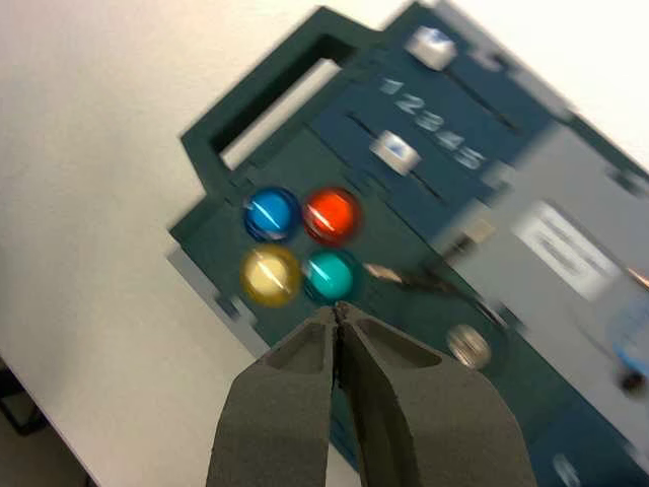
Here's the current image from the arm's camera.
> Guess how far the blue button seen at (273, 213) is from the lens. Answer in cm.
23.0 centimetres.
> Taking 10 centimetres as the threshold, is pixel (512, 331) beyond it from the camera? (yes/no)
Yes.
> Camera distance of pixel (133, 442) in cm?
31.3 centimetres.
> I'd like the distance from the camera to pixel (338, 112). Answer in cm.
24.3 centimetres.
> What's the distance between the blue button seen at (273, 213) and pixel (587, 266) in cm?
16.6 centimetres.
> From where this photo was taken, how far away is pixel (4, 450) in cm?
46.3 centimetres.
> Pixel (133, 442) from pixel (424, 320), distance in cm?
23.8 centimetres.
